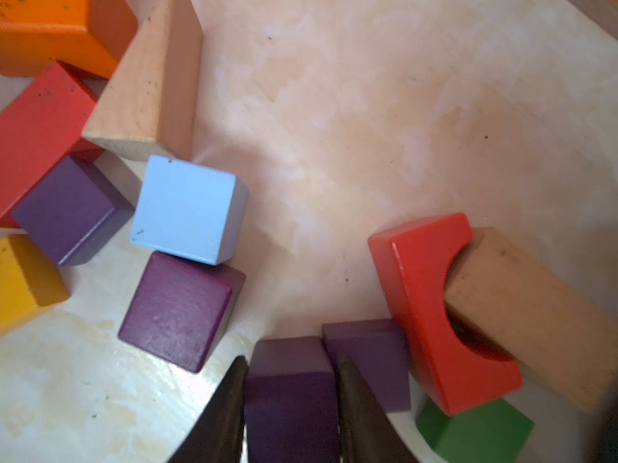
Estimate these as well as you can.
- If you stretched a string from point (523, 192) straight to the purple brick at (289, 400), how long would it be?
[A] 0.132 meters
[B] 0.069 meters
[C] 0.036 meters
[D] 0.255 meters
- [A]
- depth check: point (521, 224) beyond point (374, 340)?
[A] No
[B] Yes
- [B]
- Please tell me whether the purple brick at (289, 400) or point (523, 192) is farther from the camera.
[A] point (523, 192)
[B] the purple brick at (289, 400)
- [A]
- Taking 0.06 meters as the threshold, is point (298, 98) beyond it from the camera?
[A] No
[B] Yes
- [B]
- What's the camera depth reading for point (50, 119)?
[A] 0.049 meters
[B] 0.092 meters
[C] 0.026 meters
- [B]
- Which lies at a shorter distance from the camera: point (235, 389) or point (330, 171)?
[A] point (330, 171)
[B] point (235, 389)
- [B]
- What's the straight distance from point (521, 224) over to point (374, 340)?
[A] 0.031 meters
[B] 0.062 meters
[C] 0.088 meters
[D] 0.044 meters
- [C]
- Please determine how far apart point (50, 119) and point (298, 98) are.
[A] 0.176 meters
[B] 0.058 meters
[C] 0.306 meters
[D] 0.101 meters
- [D]
